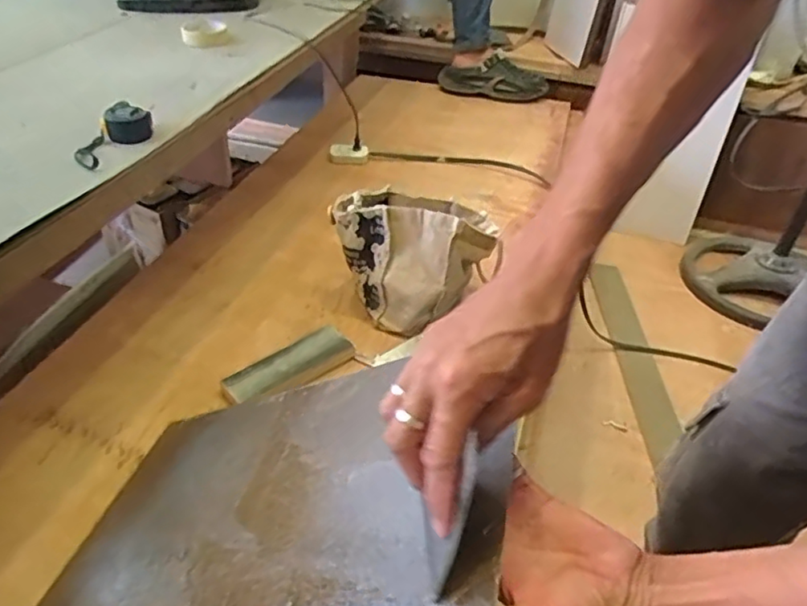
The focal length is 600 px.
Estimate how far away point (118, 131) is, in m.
0.734
